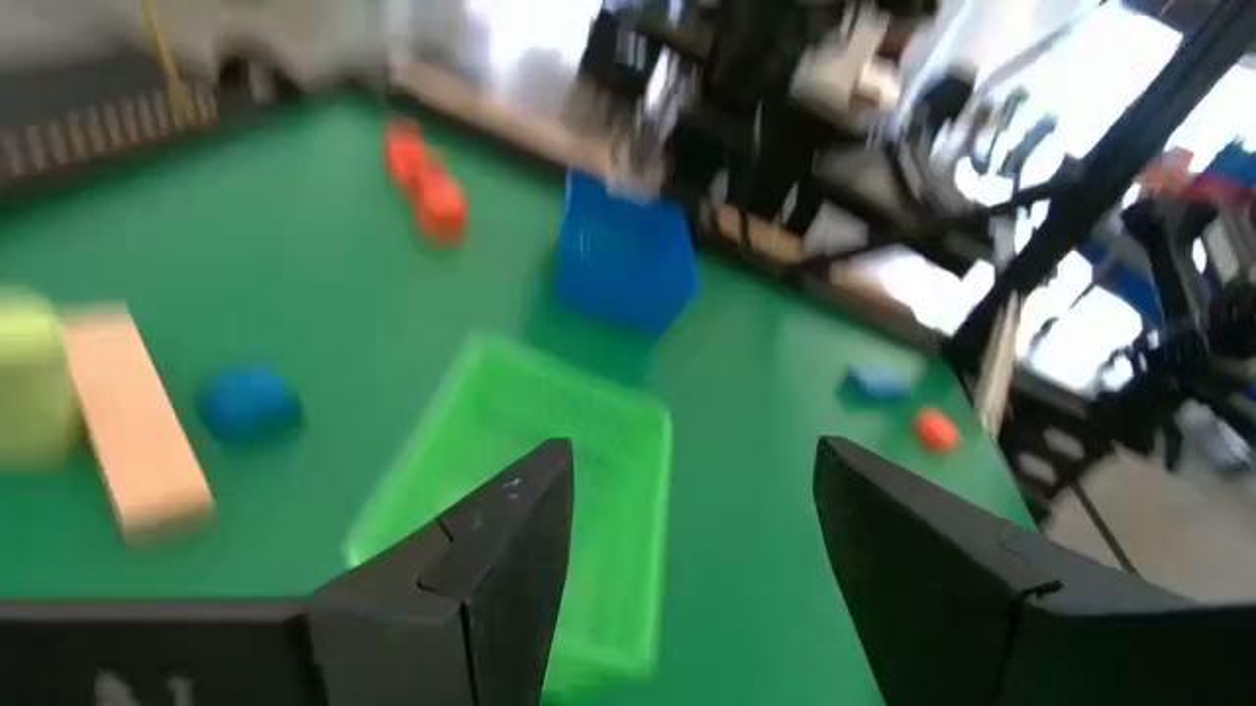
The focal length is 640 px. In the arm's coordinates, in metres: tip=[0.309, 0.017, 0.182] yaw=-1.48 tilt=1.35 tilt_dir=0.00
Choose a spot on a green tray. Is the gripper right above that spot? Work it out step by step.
Green tray: pixel (517, 401)
Where the gripper would land: below the image
Gap right in the image ≈ -0.015 m
Gap up in the image ≈ 0.202 m
Image right, in the arm's axes = (cos(yaw), sin(yaw)) = (cos(-1.48), sin(-1.48)) = (0.091, -0.996)
Image up, in the arm's axes = (-sin(yaw), cos(yaw)) = (0.996, 0.091)
Move = gap right × image right + gap up × image up = -0.015 × (0.091, -0.996) + 0.202 × (0.996, 0.091) = (0.200, 0.033) m
Goal = tip + move = (0.309, 0.017) + (0.200, 0.033) = (0.509, 0.050) m
Length of the move = √(0.200² + 0.033²) = 0.203 m
Lined up (within 0.02 m)? 0.203 ≥ 0.02, so no
